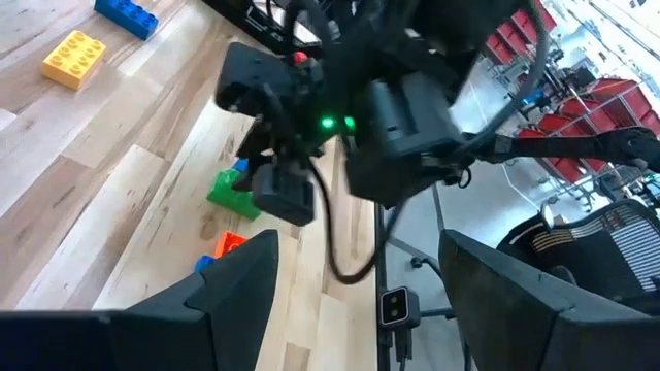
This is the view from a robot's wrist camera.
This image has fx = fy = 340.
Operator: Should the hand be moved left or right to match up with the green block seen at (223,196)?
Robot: left
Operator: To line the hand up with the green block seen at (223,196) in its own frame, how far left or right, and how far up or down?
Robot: 13 cm to the left, 8 cm down
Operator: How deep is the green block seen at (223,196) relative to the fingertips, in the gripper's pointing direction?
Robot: 25 cm
